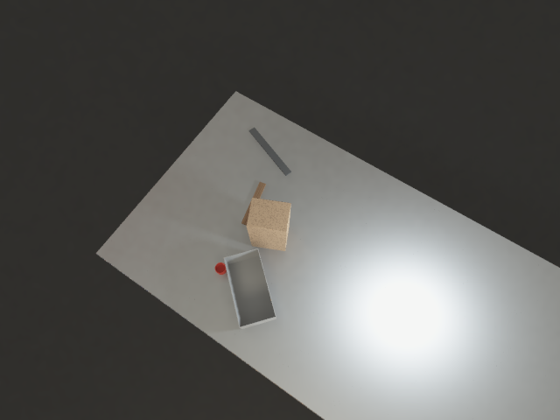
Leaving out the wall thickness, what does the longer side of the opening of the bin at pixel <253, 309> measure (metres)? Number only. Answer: 0.201
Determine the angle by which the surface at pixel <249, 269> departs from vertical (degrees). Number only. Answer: 90
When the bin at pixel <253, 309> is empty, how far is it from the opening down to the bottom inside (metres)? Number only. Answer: 0.086
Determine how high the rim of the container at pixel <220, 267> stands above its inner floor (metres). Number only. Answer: 0.020
